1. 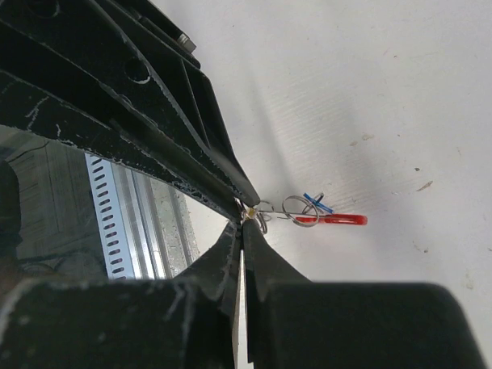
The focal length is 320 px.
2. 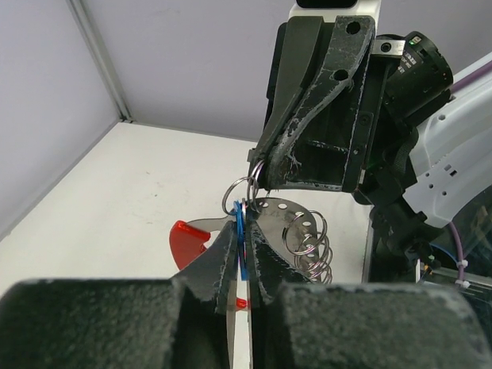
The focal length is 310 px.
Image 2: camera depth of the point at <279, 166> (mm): 135
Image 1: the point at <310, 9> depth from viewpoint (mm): 332
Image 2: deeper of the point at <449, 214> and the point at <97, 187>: point at <97, 187>
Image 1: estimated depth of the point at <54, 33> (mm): 96
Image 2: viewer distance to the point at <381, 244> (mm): 503
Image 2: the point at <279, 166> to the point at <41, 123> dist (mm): 758
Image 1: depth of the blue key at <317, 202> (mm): 307
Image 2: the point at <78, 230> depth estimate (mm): 635
